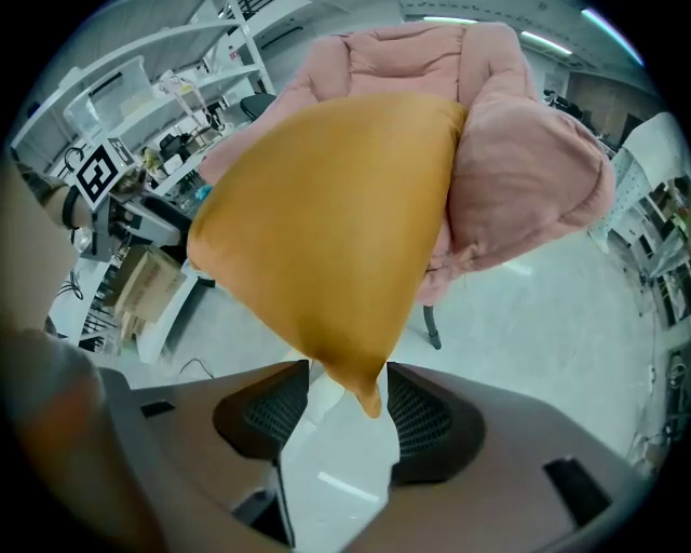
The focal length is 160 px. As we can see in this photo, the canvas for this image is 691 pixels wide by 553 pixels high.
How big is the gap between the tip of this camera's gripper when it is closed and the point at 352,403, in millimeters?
502

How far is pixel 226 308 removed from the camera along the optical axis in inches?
30.20

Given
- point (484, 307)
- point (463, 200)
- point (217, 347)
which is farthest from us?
point (217, 347)

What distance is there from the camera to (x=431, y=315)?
40.5 cm

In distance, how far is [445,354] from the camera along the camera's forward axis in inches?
19.31

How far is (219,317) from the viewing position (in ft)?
2.458

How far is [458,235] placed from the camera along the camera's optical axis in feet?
0.454

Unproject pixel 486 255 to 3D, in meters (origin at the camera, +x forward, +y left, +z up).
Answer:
(0.109, -0.116, 0.021)

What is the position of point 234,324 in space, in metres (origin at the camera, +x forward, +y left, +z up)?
(0.711, 0.563, -0.221)

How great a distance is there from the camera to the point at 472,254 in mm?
122

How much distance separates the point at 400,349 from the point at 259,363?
0.570 meters

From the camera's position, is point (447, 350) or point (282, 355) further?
point (282, 355)

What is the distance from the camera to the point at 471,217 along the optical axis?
12.0 cm

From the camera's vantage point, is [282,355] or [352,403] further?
[282,355]

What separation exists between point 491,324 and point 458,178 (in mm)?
635

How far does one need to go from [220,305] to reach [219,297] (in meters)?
0.056

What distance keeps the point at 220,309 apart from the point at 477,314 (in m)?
1.237

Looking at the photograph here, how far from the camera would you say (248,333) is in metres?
0.674

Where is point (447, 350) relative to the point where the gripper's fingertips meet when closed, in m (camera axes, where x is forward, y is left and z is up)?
(0.388, -0.364, -0.193)

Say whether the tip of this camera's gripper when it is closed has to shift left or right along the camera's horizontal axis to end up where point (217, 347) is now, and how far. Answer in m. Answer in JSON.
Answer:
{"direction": "left", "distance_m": 0.653}

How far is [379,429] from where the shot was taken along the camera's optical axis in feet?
1.340

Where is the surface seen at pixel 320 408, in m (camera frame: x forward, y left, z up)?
(0.460, 0.088, -0.431)

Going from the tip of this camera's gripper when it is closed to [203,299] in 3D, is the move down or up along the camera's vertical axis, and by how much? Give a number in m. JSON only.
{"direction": "down", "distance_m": 0.067}

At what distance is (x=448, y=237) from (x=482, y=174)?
0.226ft

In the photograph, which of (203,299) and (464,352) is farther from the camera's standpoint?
(203,299)

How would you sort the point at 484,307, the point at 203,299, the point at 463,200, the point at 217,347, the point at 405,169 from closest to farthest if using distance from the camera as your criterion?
the point at 405,169 → the point at 463,200 → the point at 484,307 → the point at 217,347 → the point at 203,299

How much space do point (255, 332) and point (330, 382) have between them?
0.419m
